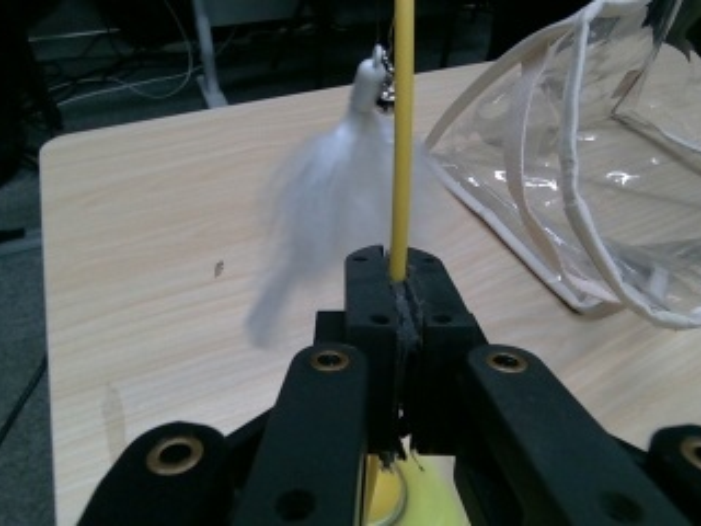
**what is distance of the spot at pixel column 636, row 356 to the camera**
Roughly 12.0 inches.

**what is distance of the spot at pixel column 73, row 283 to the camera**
The spot at pixel column 73, row 283 sits about 12.6 inches away.

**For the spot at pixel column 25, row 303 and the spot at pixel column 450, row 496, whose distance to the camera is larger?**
It's the spot at pixel column 25, row 303.

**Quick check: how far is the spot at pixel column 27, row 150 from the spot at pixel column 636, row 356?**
66.0 inches

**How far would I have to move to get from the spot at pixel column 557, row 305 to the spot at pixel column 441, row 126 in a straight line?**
approx 6.7 inches

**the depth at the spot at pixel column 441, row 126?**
Looks like 15.5 inches.

